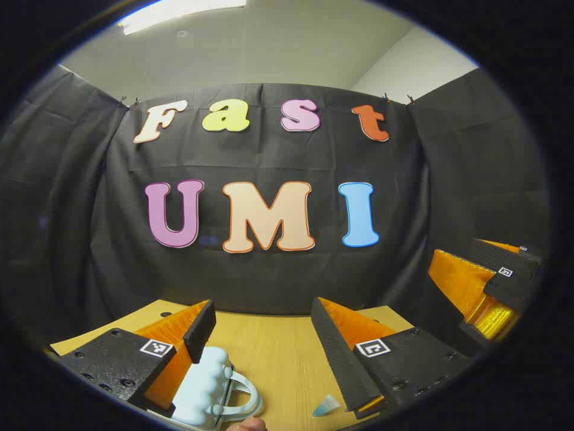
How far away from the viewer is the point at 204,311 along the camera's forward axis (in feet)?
0.364

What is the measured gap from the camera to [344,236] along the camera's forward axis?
75.0cm

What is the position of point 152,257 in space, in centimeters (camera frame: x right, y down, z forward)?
(-59.8, 21.6, 68.2)

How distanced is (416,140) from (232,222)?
1.097 meters

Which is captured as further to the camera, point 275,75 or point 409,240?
point 275,75

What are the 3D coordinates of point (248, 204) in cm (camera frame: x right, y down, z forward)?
(-14.8, -4.9, 72.6)

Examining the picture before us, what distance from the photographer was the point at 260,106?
80.2cm

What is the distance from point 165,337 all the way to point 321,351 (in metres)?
0.559

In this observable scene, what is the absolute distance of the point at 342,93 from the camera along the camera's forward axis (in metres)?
0.897

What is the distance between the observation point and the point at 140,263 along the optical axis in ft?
2.224

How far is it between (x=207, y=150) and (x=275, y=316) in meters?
0.853

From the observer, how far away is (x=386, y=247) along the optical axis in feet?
2.432

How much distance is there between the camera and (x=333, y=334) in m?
0.089

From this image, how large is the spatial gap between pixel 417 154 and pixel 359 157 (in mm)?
374

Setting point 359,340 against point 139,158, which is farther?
point 139,158

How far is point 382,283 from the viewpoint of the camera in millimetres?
730

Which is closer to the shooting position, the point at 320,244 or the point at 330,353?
the point at 330,353

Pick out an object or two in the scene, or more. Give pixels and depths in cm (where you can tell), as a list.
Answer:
- black cloth wall [266,155]: 77.5 cm
- pale blue suitcase [208,389]
